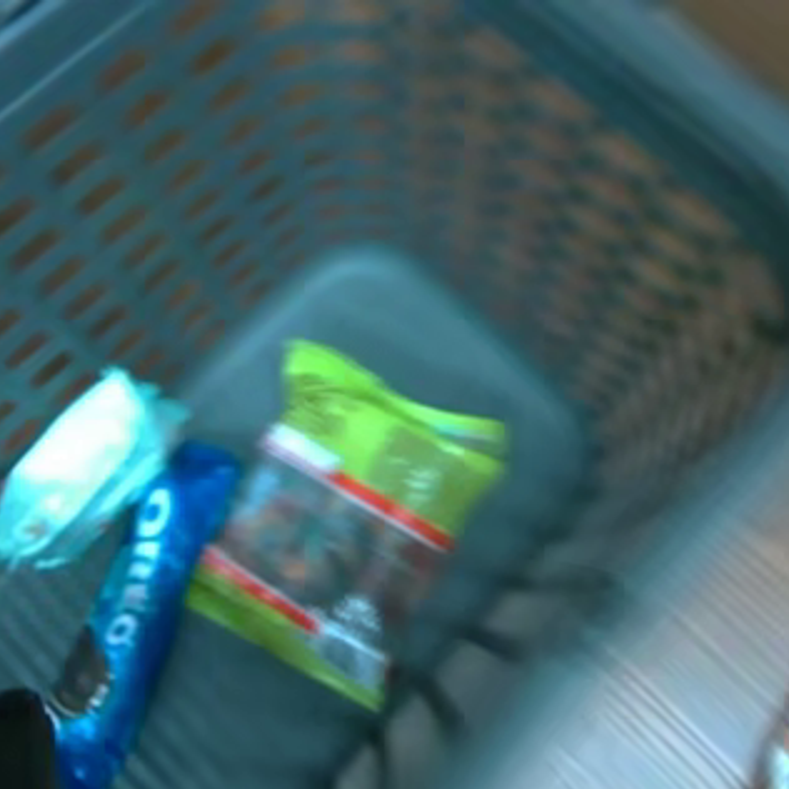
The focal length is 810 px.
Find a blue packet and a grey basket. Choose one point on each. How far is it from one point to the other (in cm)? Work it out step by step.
Blue packet: at (178, 513), depth ≈ 44.3 cm
Grey basket: at (478, 188), depth ≈ 40.0 cm
Difference in the image plane ≈ 23.1 cm
Depth difference = 44.3 − 40.0 = 4.3 cm
Distance = √(difference in the image plane² + depth difference²) = √(23.1² + 4.3²) = 23.5 cm
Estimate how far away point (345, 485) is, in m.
0.453
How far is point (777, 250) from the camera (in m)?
0.273
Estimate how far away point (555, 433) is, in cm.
49.3
